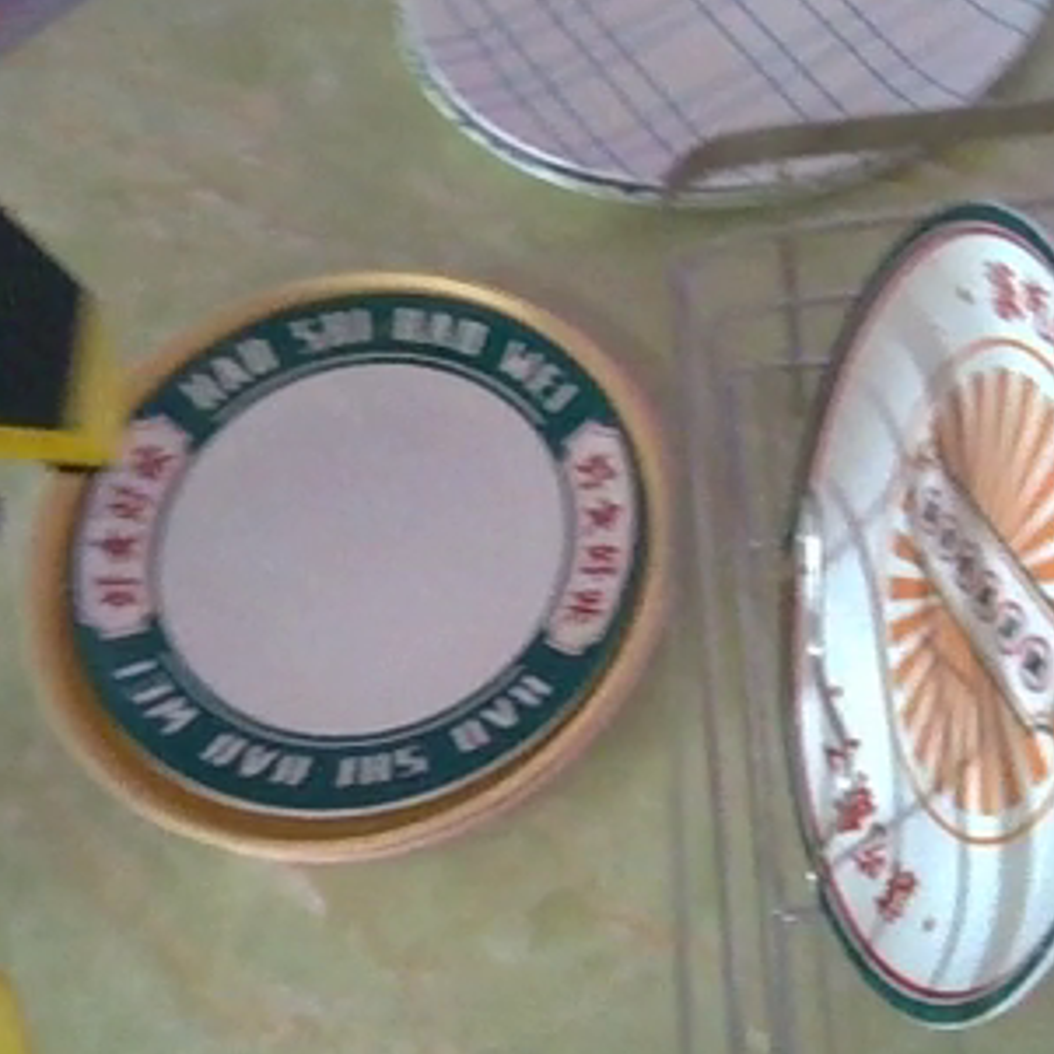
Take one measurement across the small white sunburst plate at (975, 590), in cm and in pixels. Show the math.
Real size: about 17.1 cm
Opposite edges: (969, 208), (969, 1020)
Size in the image = 1020 - 208 = 812 px
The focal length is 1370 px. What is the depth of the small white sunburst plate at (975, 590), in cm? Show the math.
Depth = focal length * real size / size in the image = 1370 * 17.1 / 812 = 28.9 cm
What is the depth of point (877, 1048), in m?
0.358
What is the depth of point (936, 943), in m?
0.302
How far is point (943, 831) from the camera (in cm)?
31.5
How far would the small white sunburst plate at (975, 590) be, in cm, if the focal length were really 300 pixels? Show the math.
Depth = focal length * real size / size in the image = 300 * 17.1 / 812 = 6.3 cm
